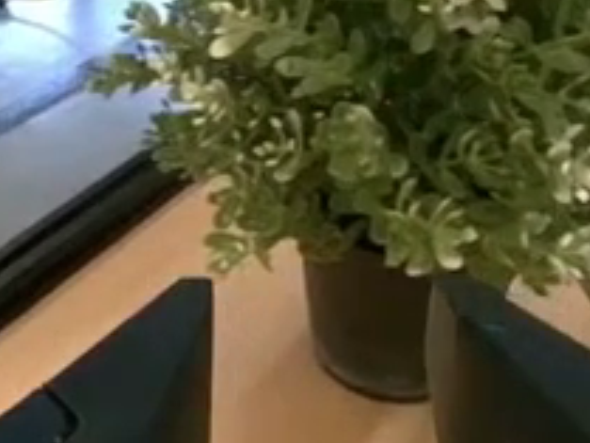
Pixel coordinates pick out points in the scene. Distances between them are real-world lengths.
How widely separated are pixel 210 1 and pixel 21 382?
179 mm

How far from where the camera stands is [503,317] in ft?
0.309

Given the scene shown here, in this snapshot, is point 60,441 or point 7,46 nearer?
point 60,441

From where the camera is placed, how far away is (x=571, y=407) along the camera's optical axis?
0.242ft

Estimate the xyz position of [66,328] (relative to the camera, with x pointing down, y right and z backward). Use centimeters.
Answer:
(4.2, -9.0, -35.7)

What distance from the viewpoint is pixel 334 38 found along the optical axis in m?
0.231

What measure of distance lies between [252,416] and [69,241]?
4.58 inches

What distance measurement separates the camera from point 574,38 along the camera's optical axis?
22.5 centimetres

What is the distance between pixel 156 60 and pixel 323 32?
0.064 metres

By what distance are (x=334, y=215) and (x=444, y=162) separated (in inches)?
1.57

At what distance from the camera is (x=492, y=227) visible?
0.227 metres

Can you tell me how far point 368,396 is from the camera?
337 mm

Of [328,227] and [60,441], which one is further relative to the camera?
[328,227]

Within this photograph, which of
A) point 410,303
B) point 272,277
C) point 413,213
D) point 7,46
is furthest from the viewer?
point 7,46

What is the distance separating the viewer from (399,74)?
0.249 m

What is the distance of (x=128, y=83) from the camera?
283 mm

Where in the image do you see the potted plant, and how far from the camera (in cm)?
(447, 66), 23.2 cm

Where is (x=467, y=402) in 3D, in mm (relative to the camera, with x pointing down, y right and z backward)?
(18, 17, -92)
